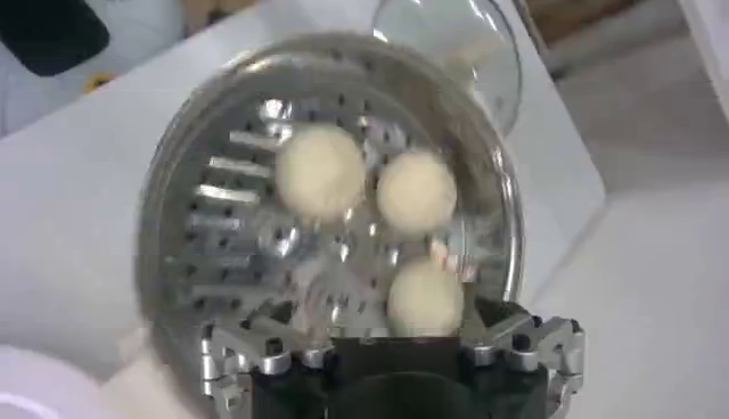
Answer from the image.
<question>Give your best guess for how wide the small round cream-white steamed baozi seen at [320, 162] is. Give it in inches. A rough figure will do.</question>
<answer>Roughly 3 inches</answer>
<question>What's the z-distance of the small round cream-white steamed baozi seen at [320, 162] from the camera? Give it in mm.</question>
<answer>Roughly 276 millimeters</answer>
